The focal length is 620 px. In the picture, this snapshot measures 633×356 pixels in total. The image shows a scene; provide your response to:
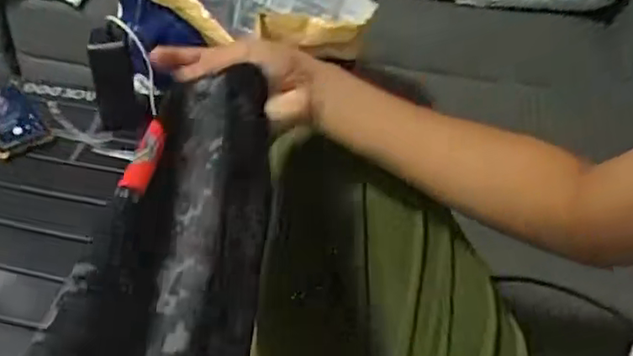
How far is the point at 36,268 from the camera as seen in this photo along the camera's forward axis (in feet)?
2.08

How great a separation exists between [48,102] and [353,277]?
54.8 centimetres

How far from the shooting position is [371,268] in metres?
0.54

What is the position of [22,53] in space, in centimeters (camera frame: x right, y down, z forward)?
(-62.9, -26.6, 124.3)

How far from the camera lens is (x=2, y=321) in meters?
0.58

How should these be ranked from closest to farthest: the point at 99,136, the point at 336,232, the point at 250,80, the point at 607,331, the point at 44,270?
the point at 250,80, the point at 336,232, the point at 44,270, the point at 607,331, the point at 99,136

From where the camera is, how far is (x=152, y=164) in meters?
0.34

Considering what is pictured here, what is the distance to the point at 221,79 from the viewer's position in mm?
394

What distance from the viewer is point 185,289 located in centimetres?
31.1

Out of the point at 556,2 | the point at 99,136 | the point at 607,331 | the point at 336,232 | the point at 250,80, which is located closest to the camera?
the point at 250,80

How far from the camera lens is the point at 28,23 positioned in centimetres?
118.9

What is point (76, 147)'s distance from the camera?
2.571ft

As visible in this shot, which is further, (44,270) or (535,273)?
(535,273)

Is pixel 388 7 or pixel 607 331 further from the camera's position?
pixel 388 7

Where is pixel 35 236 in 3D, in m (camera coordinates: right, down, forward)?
(-0.317, 0.066, 0.667)

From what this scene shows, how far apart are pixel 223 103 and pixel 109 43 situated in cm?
42.2

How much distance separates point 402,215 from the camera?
530 millimetres

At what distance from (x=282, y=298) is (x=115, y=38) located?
422 mm

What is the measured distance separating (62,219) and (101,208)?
4.7 centimetres

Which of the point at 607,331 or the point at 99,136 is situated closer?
the point at 607,331

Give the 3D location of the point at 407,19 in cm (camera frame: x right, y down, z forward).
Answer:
(15.9, -28.7, 115.5)

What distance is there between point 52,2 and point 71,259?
2.344 ft

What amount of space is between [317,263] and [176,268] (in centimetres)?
22.4
